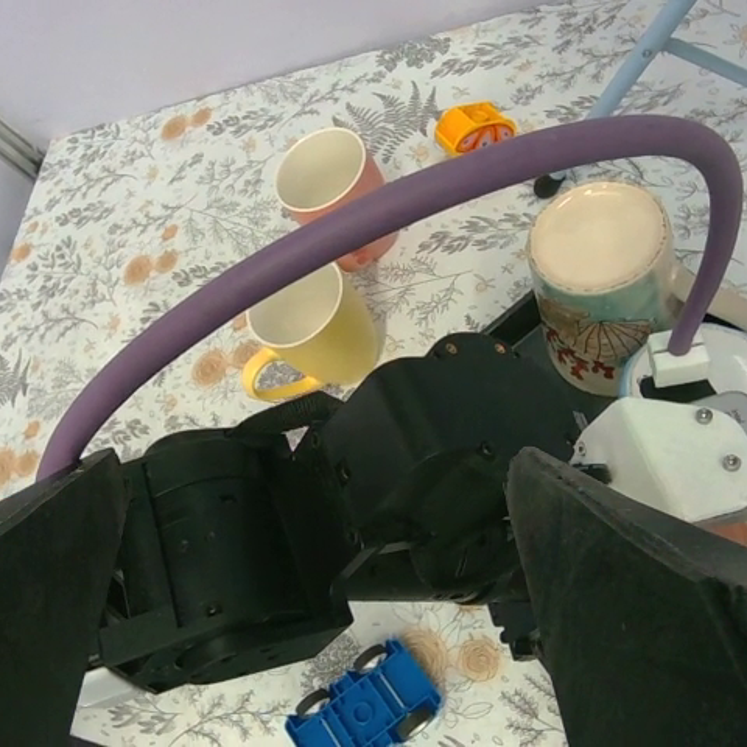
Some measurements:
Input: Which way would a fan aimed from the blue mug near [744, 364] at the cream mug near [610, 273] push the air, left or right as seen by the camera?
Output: Left.
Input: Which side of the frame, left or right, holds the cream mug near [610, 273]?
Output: Right.
